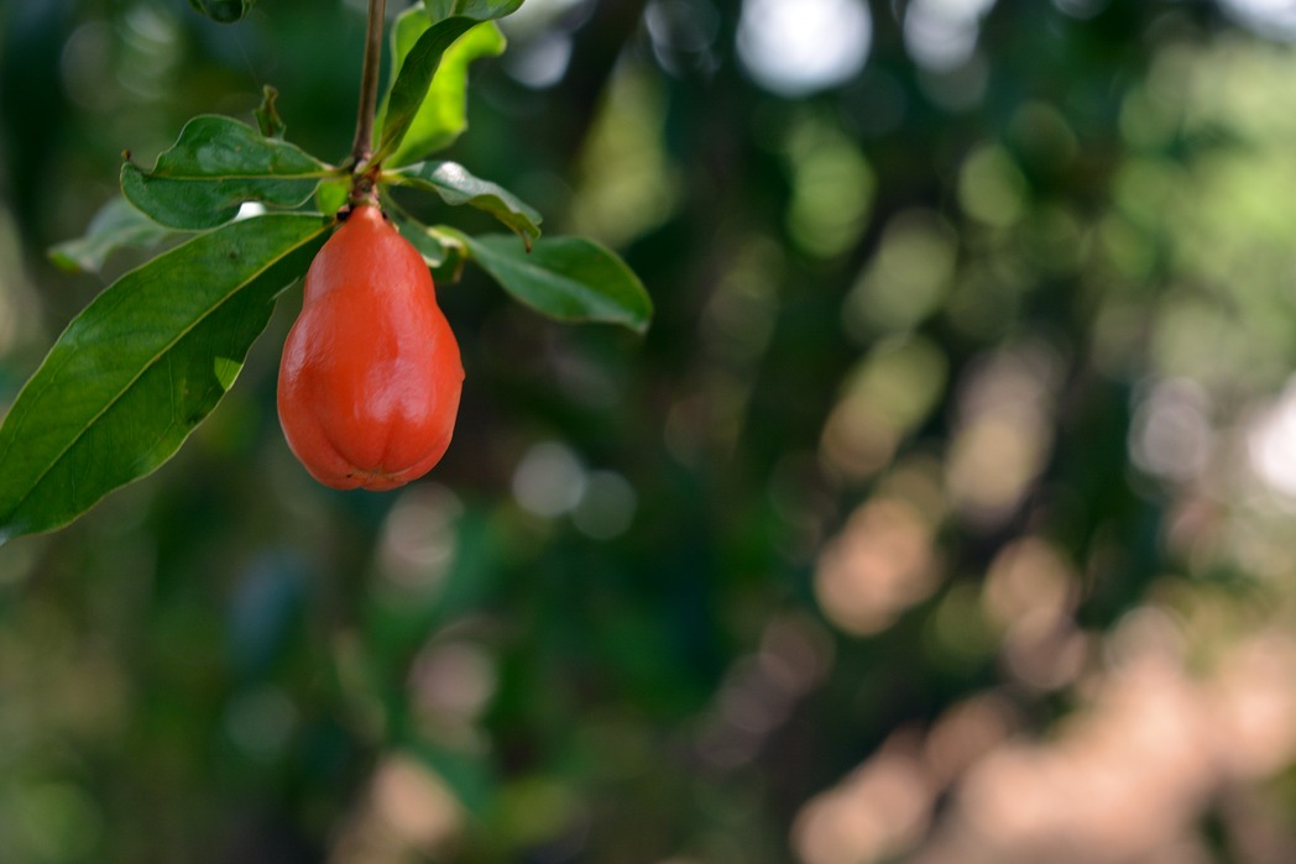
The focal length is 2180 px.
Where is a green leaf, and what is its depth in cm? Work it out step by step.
Pixel: (220, 174)
Endpoints: (120, 187), (333, 169)
Apparent span = √((333 − 120)² + (187 − 169)²) = 214 px
Real span ≈ 2.3 cm
Depth = focal length × real span / apparent span = 2180 × 2.3 / 214 = 23.4 cm
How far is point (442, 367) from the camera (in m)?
0.238
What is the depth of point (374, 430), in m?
0.230
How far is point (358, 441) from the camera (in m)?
0.230
